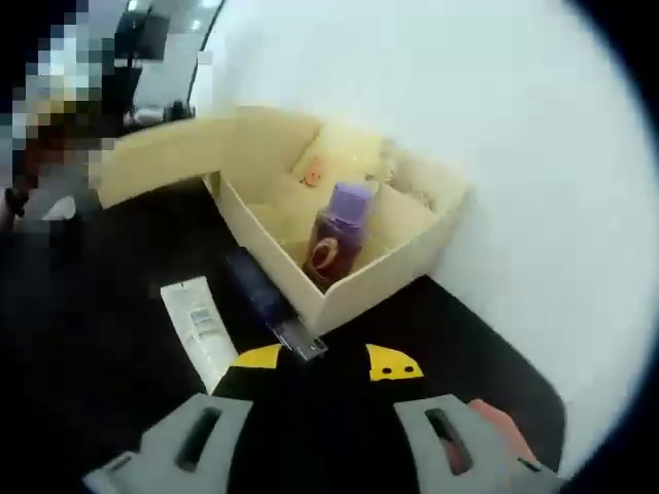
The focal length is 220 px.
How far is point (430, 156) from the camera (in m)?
0.263
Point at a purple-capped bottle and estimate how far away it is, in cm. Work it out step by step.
Pixel: (337, 234)
Opposite edges: (312, 231), (362, 244)
Size in pixels = √((362 − 312)² + (244 − 231)²) = 52 px
Physical size ≈ 3.7 cm
Distance from the camera = focal length × physical size / size in pixels = 220 × 3.7 / 52 = 15.7 cm
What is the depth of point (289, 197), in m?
0.255
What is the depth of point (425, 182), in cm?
26.5
